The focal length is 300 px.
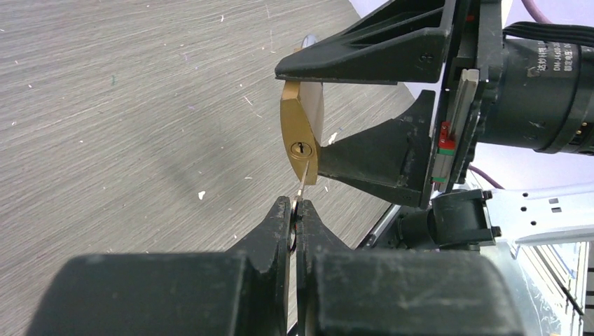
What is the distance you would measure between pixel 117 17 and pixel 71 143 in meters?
0.171

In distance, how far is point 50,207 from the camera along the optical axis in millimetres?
273

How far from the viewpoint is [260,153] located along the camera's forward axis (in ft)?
1.346

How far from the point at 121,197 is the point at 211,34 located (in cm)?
25.8

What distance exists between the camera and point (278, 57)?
1.585 feet

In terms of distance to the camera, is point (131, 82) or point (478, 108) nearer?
point (478, 108)

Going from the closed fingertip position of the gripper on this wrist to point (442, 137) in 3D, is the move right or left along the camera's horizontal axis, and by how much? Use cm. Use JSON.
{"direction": "right", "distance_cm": 7.6}

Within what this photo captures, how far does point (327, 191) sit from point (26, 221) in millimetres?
341

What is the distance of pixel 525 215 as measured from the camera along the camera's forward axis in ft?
1.165

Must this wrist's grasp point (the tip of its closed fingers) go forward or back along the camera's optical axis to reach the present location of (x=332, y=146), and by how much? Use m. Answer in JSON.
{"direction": "forward", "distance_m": 0.060}

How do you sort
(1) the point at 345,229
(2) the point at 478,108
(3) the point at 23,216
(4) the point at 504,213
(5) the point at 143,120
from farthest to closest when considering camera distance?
1. (1) the point at 345,229
2. (4) the point at 504,213
3. (5) the point at 143,120
4. (3) the point at 23,216
5. (2) the point at 478,108

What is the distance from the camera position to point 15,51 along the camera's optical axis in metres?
0.296

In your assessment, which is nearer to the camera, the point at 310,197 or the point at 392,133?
the point at 392,133

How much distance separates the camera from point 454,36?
15.5 cm

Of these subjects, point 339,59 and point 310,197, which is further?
point 310,197

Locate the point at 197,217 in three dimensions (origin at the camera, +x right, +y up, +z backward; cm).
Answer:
(-11.1, -5.3, -34.0)

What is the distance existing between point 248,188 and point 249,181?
0.010m

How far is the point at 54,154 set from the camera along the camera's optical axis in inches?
11.28

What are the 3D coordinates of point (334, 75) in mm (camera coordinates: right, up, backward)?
(18, 44, -141)

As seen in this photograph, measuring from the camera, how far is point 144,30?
1.232 ft

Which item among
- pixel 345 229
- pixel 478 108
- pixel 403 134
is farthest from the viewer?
pixel 345 229

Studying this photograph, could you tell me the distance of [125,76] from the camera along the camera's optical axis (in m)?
0.345

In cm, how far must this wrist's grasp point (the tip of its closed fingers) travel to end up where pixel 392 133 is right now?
10.1

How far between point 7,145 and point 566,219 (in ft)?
1.874

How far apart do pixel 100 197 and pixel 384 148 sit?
0.273 metres

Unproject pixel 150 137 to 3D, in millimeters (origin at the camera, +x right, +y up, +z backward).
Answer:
(-165, 37, -340)

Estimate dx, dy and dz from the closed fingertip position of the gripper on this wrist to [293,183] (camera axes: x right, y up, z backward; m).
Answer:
(-0.002, 0.000, -0.275)
